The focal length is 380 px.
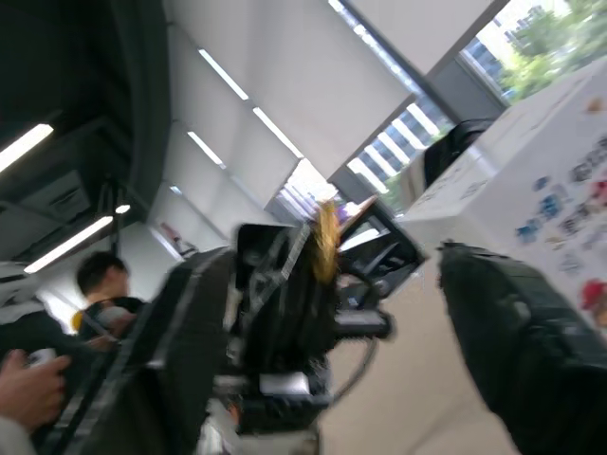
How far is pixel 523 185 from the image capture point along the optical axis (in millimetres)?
224

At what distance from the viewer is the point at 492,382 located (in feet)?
0.24

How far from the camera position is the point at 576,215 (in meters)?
0.22

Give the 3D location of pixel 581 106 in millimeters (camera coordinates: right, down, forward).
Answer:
(174, -75, 227)

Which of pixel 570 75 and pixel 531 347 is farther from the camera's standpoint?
pixel 570 75

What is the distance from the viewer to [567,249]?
0.22 metres

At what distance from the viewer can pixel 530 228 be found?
223 millimetres

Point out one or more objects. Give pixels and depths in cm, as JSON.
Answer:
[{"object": "coin", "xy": [326, 243], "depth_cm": 14.6}]

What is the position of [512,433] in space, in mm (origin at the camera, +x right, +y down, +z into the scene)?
(41, 39, 70)

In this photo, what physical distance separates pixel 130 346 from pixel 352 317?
0.14 metres

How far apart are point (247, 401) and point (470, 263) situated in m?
0.12

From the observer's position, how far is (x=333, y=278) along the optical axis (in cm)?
15.4

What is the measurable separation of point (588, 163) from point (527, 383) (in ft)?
0.71

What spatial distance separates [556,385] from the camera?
61 millimetres

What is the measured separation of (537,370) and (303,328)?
10.1 centimetres

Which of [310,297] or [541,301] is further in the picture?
[310,297]

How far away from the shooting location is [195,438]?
74mm

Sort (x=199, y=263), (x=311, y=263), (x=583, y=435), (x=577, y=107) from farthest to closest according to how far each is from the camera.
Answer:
(x=577, y=107), (x=311, y=263), (x=199, y=263), (x=583, y=435)
